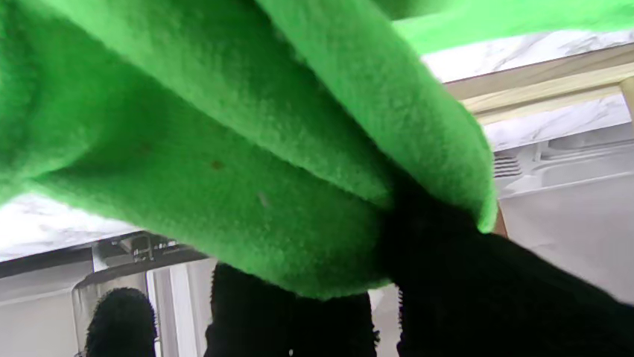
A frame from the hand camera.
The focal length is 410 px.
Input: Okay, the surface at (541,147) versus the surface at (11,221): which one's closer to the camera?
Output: The surface at (11,221), it seems.
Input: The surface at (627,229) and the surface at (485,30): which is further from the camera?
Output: That's the surface at (627,229).
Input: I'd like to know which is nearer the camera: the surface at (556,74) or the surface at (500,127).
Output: The surface at (556,74).
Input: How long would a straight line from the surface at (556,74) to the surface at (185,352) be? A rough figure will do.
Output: Estimated: 50 centimeters.
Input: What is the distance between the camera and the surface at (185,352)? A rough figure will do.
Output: Depth: 51 centimeters.
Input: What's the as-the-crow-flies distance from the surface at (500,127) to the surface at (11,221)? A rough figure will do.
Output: Around 48 centimeters.
